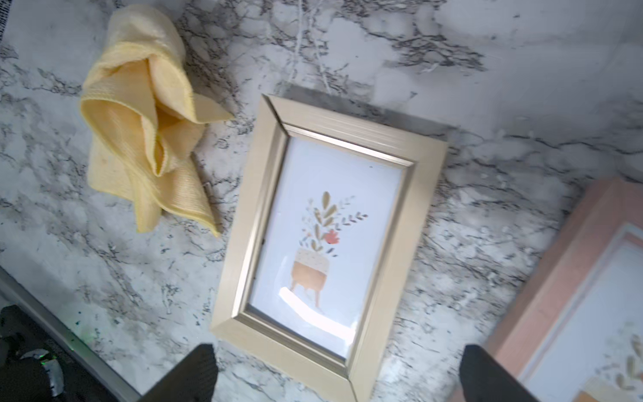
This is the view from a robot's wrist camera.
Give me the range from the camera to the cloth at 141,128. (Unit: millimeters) Maybe 246 millimeters.
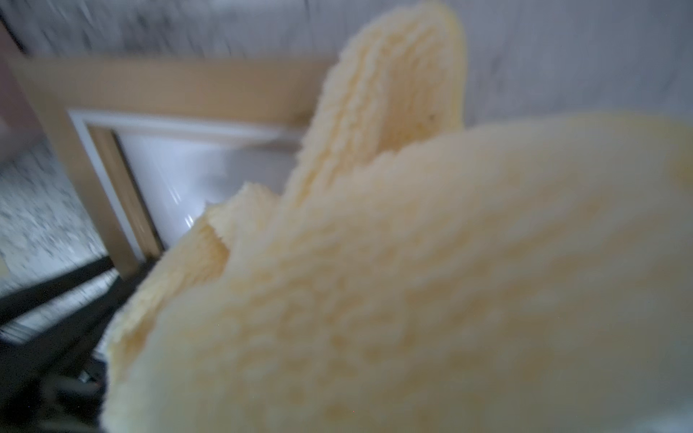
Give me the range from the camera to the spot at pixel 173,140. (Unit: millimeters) Maybe 100 millimeters.
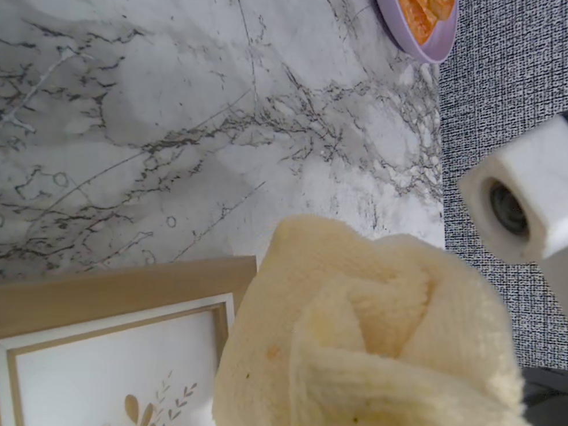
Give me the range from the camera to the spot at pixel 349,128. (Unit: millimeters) Maybe 331 millimeters.
